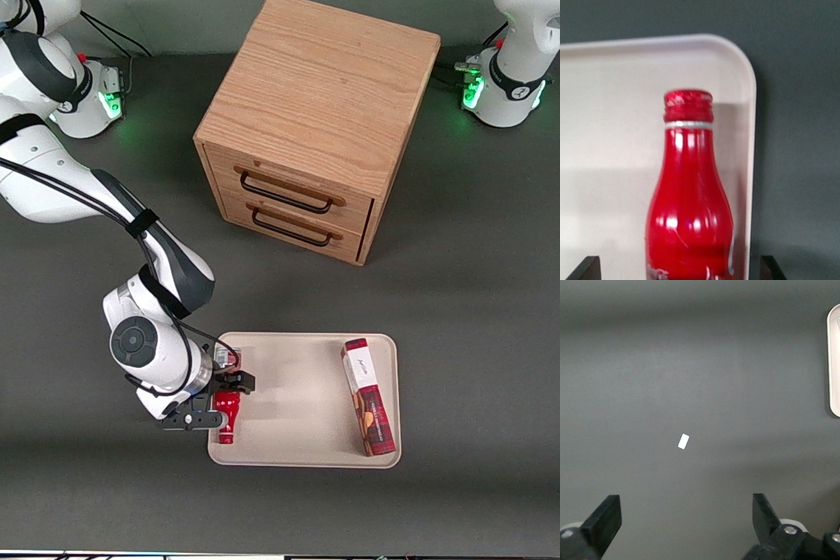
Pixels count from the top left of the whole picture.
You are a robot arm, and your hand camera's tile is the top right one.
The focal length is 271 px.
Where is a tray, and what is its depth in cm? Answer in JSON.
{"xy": [573, 140], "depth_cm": 20.9}
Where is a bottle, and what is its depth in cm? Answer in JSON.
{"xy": [691, 231], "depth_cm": 14.9}
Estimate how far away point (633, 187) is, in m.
0.203
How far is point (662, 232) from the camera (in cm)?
15.3
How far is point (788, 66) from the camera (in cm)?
17.6
